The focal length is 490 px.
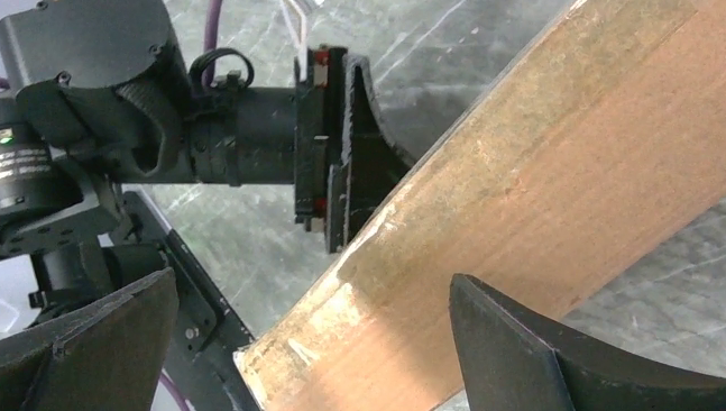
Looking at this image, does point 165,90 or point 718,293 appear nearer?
point 165,90

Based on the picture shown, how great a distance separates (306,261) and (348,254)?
10.11 inches

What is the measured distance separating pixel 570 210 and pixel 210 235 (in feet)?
1.313

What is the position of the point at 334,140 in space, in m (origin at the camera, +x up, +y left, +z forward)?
(0.032, 0.015, 0.247)

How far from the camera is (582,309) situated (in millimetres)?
305

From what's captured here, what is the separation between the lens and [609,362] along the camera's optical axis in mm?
80

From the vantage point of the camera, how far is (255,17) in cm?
44.4

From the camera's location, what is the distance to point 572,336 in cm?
9.5

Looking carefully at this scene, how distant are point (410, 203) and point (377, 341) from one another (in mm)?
48

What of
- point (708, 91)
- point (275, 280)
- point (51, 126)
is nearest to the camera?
point (708, 91)

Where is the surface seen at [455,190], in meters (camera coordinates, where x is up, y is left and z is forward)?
(0.004, -0.027, 0.149)

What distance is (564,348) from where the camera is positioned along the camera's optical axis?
0.087m

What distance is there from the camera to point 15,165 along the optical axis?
0.223m

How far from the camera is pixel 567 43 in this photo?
0.448 ft

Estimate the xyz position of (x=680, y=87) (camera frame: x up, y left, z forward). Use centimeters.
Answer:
(3.1, -8.3, 13.4)

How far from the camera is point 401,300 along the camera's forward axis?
159 millimetres

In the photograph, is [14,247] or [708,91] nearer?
[708,91]

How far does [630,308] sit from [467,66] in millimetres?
184

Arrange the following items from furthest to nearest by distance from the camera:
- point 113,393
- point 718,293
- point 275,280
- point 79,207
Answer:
point 275,280, point 718,293, point 79,207, point 113,393

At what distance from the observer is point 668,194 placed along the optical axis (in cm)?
14.0

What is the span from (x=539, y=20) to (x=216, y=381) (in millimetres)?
419

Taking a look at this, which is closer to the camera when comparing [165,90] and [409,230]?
[409,230]

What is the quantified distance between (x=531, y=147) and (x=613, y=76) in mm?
27
